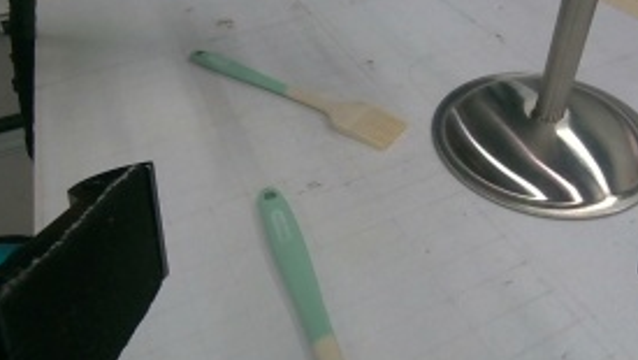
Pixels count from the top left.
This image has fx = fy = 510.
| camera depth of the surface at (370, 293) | 259 mm |
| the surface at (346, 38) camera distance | 444 mm |
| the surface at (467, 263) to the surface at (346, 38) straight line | 252 mm |
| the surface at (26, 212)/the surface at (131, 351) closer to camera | The surface at (131, 351) |
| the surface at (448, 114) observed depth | 350 mm |
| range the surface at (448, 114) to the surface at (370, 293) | 152 mm |
